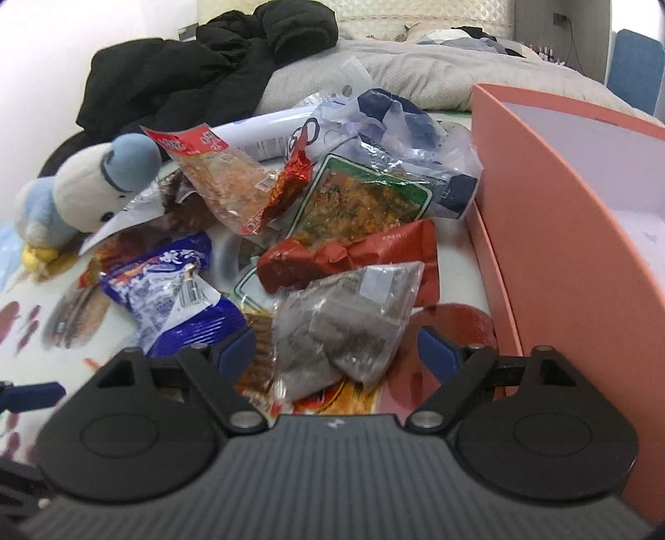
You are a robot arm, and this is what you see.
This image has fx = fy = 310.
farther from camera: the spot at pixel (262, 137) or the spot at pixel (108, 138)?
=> the spot at pixel (108, 138)
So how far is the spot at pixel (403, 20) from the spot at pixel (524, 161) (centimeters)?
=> about 166.8 centimeters
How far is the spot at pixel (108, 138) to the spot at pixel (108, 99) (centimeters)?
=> about 7.7 centimeters
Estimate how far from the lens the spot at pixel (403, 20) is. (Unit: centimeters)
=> about 125.3 centimeters
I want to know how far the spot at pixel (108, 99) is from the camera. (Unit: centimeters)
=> about 39.5 centimeters
